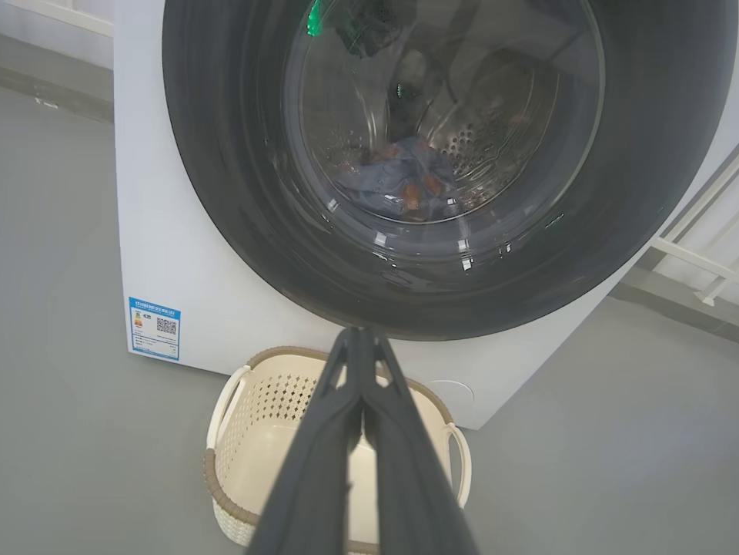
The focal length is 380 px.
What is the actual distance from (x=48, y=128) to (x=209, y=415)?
78.8 centimetres

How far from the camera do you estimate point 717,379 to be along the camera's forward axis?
1020 mm

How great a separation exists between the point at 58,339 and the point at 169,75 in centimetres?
44.2

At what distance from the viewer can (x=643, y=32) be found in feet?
0.880

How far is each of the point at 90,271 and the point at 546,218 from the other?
70.0 centimetres

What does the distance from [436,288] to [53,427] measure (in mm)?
482

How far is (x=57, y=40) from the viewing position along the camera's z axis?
0.868 meters

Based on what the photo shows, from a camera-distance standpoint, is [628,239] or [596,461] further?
[596,461]

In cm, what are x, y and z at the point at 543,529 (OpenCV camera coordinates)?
(25.7, 37.1, 54.9)

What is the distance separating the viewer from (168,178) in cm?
37.4

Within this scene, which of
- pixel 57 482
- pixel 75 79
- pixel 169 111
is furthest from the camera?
pixel 75 79

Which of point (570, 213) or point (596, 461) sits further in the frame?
point (596, 461)

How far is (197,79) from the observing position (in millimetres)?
289

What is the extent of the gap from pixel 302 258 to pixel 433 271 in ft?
0.461

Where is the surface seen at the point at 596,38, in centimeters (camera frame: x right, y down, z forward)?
(18.1, -19.0, 28.5)

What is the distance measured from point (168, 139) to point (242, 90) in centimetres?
9.6

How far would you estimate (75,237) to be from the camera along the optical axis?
0.666 meters

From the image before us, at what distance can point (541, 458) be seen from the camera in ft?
2.137

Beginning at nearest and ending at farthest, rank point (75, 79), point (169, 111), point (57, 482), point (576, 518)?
point (169, 111) < point (57, 482) < point (576, 518) < point (75, 79)

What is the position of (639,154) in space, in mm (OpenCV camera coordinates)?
(233, -106, 315)

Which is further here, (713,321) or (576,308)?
(713,321)

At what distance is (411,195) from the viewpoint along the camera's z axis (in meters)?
0.472

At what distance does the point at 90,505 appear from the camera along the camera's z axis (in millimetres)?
398
